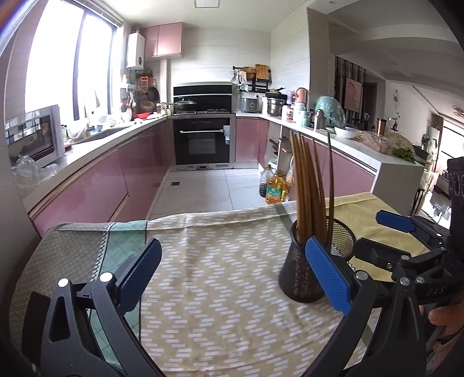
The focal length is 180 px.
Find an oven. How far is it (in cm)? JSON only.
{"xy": [205, 143], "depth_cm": 233.5}
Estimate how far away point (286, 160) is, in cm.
175.7
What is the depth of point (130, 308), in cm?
6.2
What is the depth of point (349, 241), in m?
0.188
